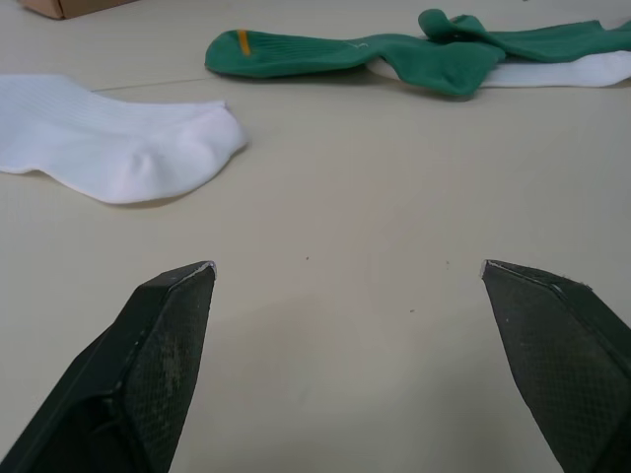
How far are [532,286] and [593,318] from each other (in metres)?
0.014

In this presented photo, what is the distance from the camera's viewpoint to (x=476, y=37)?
297 mm

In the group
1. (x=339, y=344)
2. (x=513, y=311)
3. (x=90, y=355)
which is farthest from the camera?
(x=339, y=344)

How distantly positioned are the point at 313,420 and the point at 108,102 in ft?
0.798

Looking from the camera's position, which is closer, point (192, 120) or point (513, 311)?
point (513, 311)

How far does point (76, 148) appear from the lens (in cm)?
21.4

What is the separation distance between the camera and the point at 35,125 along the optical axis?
233 millimetres

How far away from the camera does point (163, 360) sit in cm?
6.7

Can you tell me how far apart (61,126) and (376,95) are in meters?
0.202

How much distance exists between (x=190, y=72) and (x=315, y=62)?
4.09 inches

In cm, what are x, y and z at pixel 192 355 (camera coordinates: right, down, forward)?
(-2.6, 2.6, 8.3)

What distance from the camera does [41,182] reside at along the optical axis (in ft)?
0.651

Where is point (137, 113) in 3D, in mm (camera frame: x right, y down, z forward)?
(-111, -74, 245)

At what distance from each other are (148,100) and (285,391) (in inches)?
9.34

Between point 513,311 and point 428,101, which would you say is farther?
point 428,101

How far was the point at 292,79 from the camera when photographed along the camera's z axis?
11.70 inches

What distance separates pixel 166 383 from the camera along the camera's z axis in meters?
0.068

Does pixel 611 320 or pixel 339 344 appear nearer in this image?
pixel 611 320

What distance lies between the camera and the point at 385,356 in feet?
0.404

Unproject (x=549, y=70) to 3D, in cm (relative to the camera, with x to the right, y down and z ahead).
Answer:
(17.5, -12.0, 29.0)

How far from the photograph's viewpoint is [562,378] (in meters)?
0.069

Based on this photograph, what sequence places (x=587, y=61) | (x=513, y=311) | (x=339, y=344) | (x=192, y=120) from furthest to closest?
1. (x=587, y=61)
2. (x=192, y=120)
3. (x=339, y=344)
4. (x=513, y=311)
